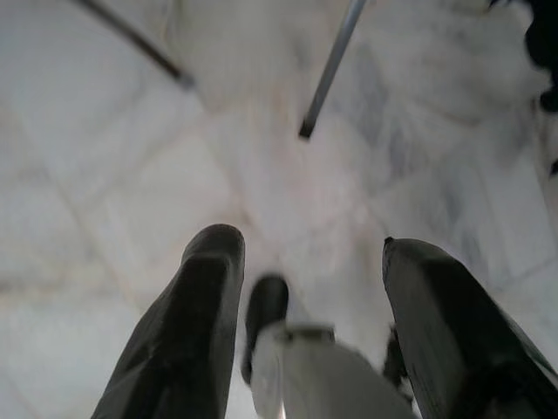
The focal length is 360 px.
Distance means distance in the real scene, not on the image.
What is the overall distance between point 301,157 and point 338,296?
10.60 inches

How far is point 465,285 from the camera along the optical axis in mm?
70

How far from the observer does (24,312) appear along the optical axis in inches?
23.70

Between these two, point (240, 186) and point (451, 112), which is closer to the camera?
point (240, 186)

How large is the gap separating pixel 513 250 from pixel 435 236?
0.17m

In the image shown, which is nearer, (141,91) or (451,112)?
(141,91)

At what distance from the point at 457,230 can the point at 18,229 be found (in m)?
0.81

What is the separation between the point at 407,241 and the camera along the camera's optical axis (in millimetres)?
97

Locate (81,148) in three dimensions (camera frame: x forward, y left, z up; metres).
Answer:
(0.626, 0.354, 0.106)

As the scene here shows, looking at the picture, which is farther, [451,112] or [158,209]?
[451,112]

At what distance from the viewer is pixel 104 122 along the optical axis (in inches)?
24.87

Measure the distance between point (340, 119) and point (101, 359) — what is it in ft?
2.00

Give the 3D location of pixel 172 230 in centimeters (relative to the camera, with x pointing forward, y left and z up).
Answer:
(63.6, 19.6, -3.8)

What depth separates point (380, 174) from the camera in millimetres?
687

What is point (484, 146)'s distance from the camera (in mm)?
766

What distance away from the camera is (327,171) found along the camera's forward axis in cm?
67.3

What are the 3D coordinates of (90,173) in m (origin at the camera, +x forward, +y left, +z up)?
(0.626, 0.338, 0.063)

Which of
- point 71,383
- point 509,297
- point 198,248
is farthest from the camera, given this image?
point 509,297

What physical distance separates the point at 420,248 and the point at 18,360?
2.432ft

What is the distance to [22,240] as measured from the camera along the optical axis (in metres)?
0.61

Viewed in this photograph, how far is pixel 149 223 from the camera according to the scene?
633 millimetres

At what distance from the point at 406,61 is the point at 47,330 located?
85.4 centimetres

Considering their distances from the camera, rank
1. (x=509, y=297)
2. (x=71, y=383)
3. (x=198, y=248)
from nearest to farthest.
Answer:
(x=198, y=248) → (x=71, y=383) → (x=509, y=297)
